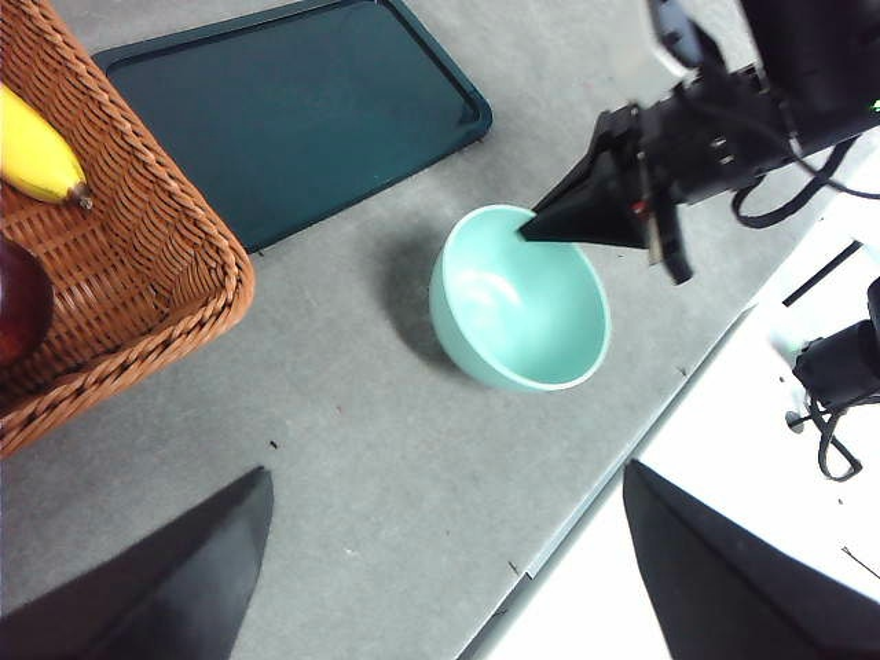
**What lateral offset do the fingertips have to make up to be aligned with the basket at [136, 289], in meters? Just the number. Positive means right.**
-0.175

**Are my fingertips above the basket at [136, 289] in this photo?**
no

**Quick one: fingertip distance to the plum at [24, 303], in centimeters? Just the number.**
24.7

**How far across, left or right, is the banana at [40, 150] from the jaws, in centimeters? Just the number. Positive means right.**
-20.7

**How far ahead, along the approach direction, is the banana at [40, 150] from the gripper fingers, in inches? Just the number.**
8.7

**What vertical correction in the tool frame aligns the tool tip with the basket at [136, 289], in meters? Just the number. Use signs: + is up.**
-0.029

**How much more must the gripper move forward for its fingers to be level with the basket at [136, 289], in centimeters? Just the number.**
22.9

